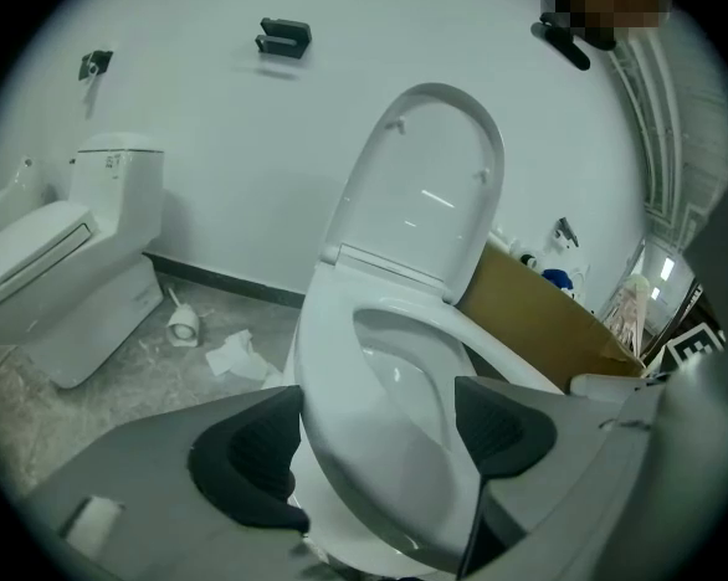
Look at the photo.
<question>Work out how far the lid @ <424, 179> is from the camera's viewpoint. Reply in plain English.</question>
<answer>The camera sees the lid @ <424, 179> at a depth of 393 mm.</answer>
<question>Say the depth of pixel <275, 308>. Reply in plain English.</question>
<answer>From where the picture was taken, pixel <275, 308> is about 813 mm away.</answer>
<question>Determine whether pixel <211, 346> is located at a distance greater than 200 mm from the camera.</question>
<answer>yes</answer>
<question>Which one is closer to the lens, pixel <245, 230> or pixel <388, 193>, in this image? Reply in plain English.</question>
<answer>Comparing pixel <245, 230> with pixel <388, 193>, the nearer to the camera is pixel <388, 193>.</answer>
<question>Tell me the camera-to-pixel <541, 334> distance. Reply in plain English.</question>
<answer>Pixel <541, 334> appears at a camera distance of 269 mm.</answer>
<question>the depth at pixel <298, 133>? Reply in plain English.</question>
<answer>In this image, the depth of pixel <298, 133> is roughly 504 mm.</answer>
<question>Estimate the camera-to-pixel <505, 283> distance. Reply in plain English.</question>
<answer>The estimated depth of pixel <505, 283> from the camera is 370 mm.</answer>
